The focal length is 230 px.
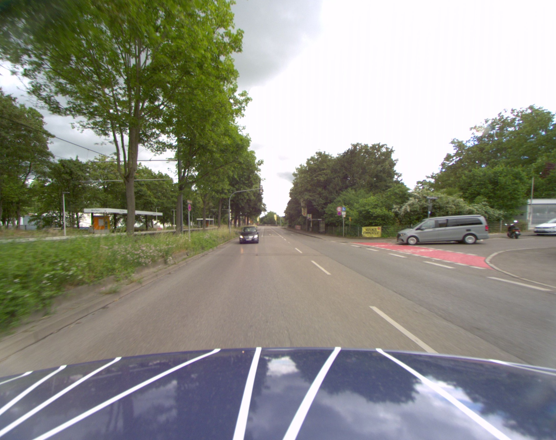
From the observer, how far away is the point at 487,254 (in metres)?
13.4

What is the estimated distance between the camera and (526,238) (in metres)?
20.0

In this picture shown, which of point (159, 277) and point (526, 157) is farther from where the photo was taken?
point (526, 157)

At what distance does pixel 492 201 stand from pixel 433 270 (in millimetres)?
19610

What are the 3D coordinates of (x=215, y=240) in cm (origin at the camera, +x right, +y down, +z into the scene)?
(-513, 167, 1851)

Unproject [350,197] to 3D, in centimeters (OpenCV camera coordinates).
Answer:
(925, -285, 3151)

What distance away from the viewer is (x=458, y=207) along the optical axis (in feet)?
72.5

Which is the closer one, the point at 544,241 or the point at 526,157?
the point at 544,241

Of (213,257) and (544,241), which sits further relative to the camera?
(544,241)

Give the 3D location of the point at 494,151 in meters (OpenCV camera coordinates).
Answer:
(41.18, -12.96, 49.10)

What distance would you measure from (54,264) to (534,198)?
38.1 m

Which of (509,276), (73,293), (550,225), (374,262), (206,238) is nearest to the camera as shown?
(73,293)

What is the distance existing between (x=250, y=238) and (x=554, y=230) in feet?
75.0

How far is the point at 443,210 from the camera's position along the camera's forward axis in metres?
22.4

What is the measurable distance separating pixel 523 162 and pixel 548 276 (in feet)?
159

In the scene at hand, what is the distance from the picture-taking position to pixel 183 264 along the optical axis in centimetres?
977

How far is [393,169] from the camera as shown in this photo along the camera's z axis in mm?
39310

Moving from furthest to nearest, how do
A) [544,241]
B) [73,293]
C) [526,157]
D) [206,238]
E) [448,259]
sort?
[526,157], [544,241], [206,238], [448,259], [73,293]

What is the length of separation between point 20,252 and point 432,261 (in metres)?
14.7

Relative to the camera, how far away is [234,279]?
293 inches

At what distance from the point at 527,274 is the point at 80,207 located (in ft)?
117

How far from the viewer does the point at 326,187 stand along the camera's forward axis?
40079 millimetres

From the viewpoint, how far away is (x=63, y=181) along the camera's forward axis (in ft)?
81.2
